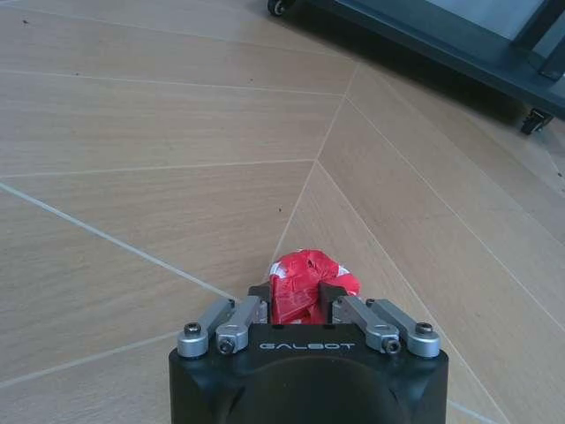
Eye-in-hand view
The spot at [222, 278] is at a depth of 246 millimeters.
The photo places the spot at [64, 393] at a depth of 173 millimeters.
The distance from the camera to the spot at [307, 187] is 343 millimeters.
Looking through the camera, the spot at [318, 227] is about 311 millimeters away.
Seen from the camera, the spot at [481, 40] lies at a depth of 756 millimeters.
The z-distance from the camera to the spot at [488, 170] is 509 millimeters.
